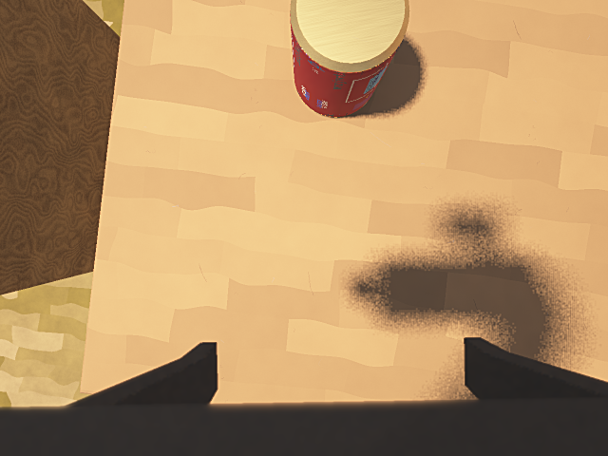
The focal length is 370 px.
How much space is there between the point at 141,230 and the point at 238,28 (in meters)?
0.204

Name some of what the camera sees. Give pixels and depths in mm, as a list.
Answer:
- can (344, 49): 224 mm

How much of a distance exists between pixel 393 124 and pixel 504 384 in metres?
0.266

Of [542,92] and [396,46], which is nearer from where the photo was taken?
[396,46]

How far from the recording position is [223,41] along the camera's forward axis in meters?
0.332

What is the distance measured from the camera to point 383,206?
13.26 inches

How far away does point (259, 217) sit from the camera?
33.7cm

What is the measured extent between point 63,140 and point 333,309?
2.282 feet

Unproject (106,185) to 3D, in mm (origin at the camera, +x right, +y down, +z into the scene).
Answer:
(-180, -39, 336)

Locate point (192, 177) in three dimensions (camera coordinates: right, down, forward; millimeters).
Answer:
(-102, -46, 336)

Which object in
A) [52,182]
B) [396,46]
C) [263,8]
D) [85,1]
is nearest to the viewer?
[396,46]

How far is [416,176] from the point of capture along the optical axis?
33.6cm

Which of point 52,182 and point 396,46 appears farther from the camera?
point 52,182

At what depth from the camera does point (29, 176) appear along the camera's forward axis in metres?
0.663

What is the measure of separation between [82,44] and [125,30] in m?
0.558

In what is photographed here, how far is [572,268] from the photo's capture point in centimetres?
33.9

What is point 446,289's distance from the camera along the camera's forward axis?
13.35 inches

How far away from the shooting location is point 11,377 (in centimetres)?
112.3
